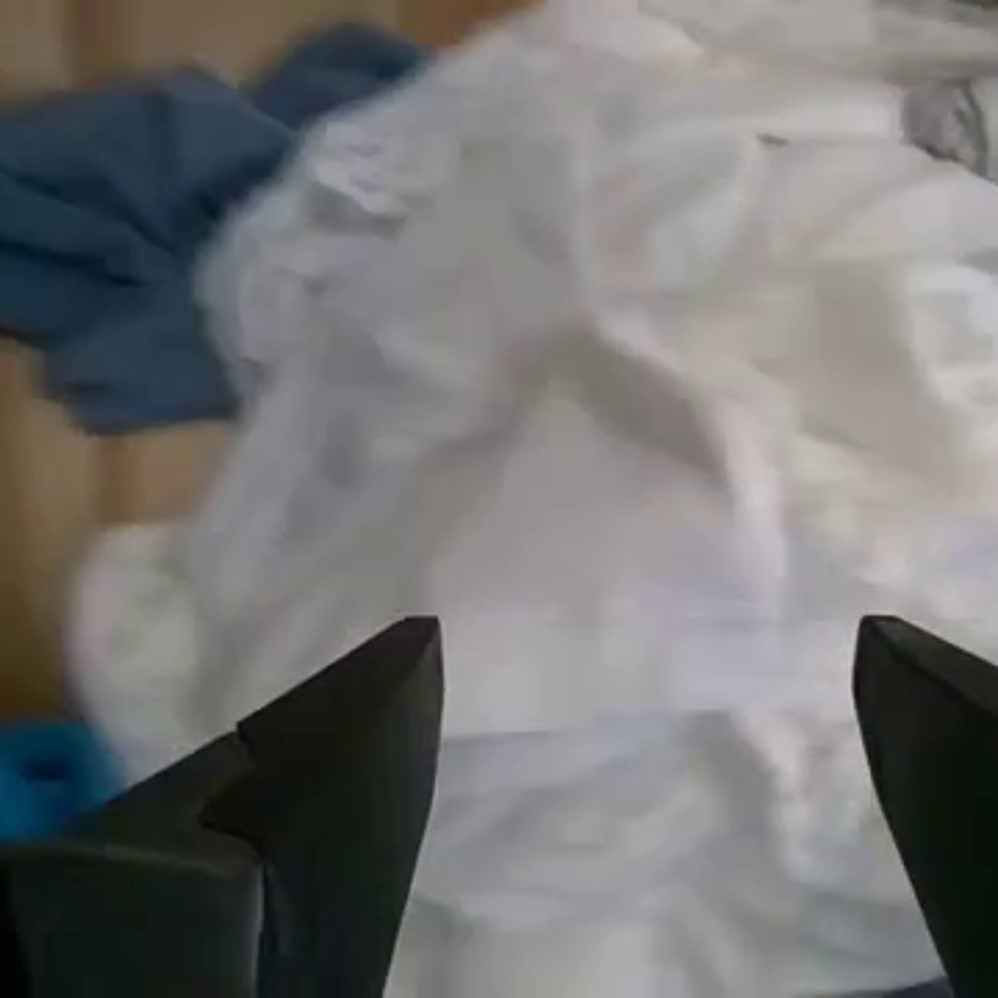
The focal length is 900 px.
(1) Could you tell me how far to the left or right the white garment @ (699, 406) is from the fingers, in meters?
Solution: 0.014 to the right
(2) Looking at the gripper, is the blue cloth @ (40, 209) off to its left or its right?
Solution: left
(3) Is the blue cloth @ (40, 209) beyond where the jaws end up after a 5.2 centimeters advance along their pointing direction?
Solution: yes
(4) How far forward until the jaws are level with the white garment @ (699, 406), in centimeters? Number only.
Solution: 5.6
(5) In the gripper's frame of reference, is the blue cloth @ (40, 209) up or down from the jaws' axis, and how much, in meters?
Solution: 0.047 up
